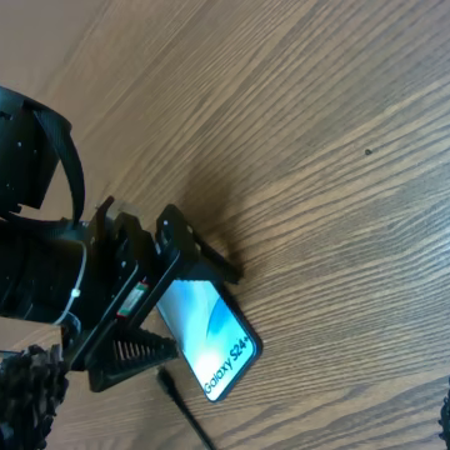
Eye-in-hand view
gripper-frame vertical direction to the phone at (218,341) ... down
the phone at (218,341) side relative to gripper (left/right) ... left
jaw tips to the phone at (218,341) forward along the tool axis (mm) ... 196
